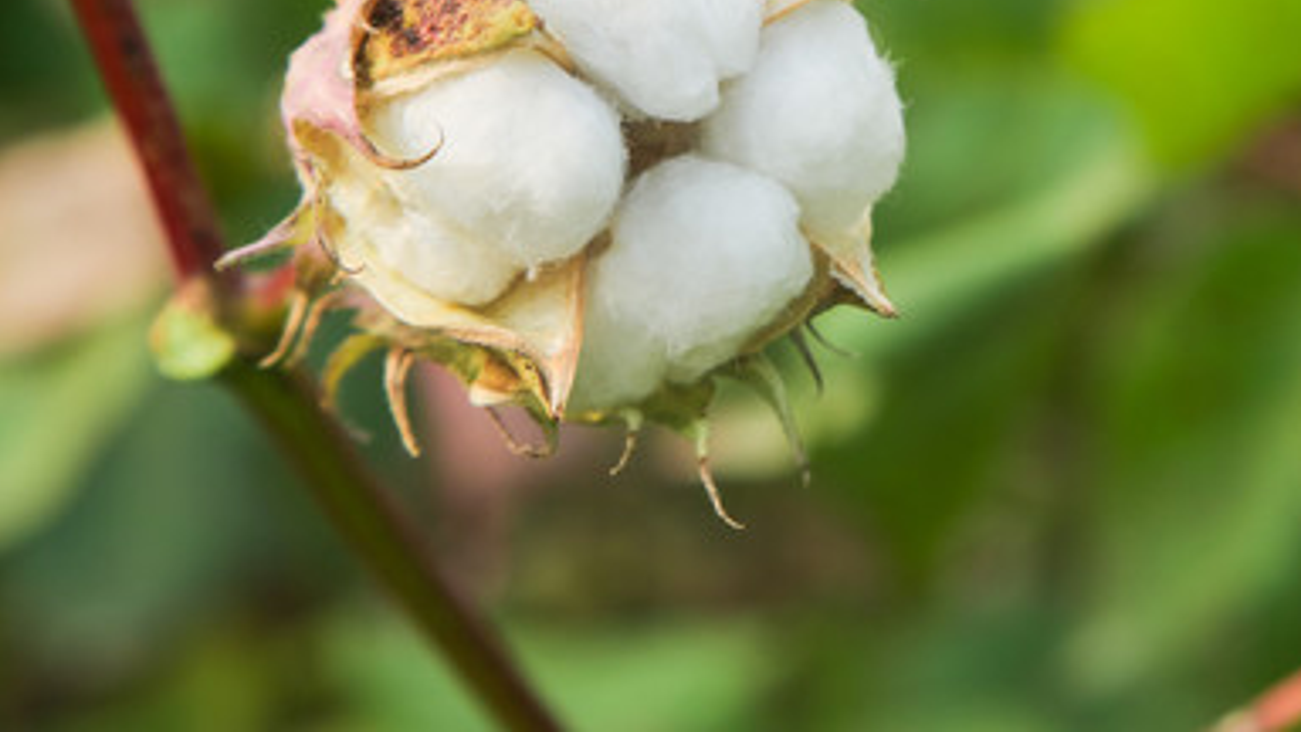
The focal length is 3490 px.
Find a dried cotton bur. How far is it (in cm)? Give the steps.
Location: (581, 130)
Edge pixels: (296, 55), (872, 205)
Size in pixels = sqrt((872 - 296)^2 + (205 - 55)^2) = 595 px
True size: about 4.4 cm
Depth = focal length * true size / size in pixels = 3490 * 4.4 / 595 = 25.8 cm
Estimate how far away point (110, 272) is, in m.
0.47
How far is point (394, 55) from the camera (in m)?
0.26
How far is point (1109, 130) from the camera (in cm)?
42.9
